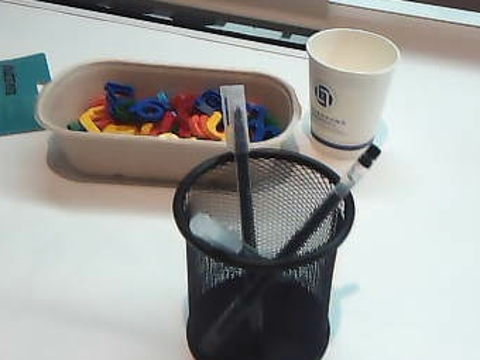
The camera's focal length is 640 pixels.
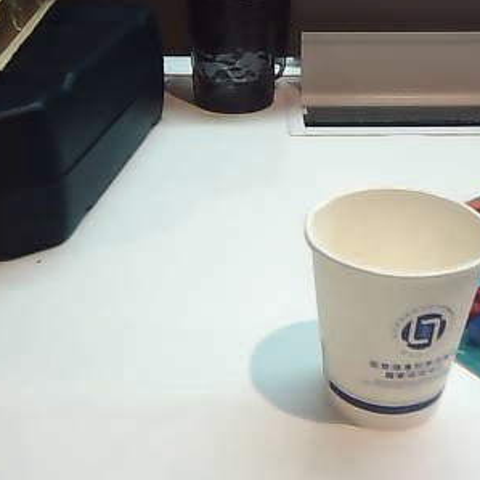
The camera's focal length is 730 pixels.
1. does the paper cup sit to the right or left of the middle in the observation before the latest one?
right
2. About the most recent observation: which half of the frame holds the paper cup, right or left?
right
